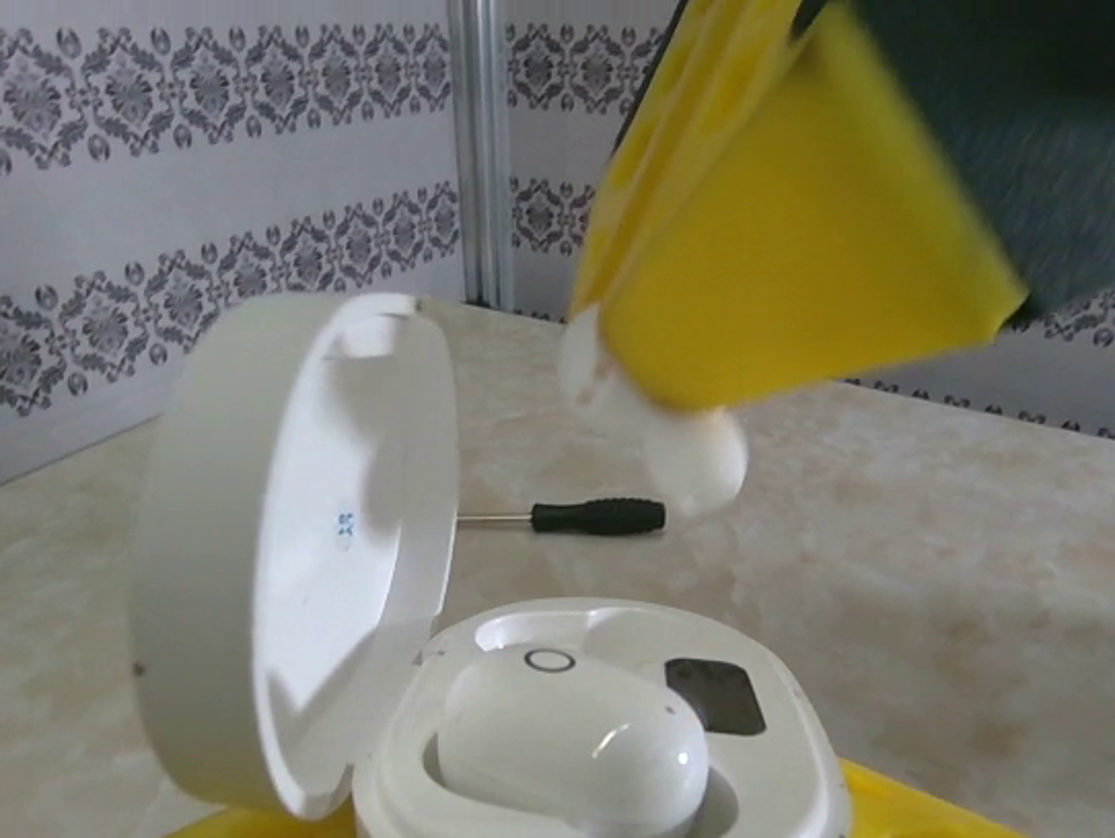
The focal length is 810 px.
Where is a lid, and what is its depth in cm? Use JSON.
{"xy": [299, 530], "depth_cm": 7.3}
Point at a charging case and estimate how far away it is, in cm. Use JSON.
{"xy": [293, 670], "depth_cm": 6.7}
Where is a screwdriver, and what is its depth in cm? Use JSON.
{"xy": [609, 515], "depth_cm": 44.6}
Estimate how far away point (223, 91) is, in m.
0.553
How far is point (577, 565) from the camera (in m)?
0.430
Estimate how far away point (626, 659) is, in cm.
8.4
